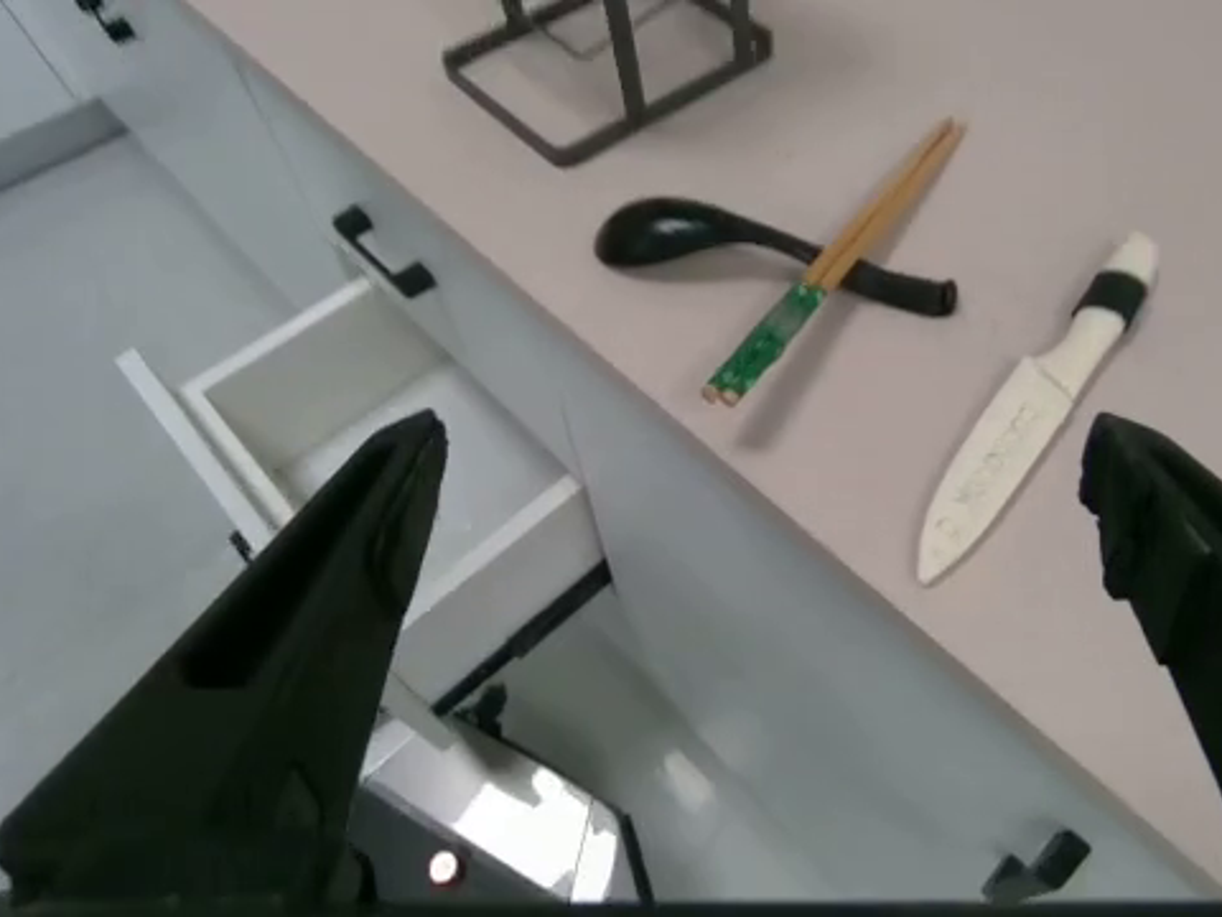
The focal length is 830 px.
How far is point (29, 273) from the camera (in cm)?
145.1
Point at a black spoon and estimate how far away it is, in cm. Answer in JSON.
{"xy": [655, 230], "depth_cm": 36.7}
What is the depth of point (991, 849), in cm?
45.5
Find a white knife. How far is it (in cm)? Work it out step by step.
Location: (1017, 424)
Edges: (1003, 387), (1059, 427)
Size in pixels = sqrt((1059 - 1003)^2 + (427 - 387)^2) = 69 px
Physical size ≈ 2.6 cm
Distance from the camera = focal length * physical size / size in pixels = 830 * 2.6 / 69 = 31.3 cm
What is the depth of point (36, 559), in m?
1.209
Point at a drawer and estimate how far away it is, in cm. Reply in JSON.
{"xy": [271, 419], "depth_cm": 77.1}
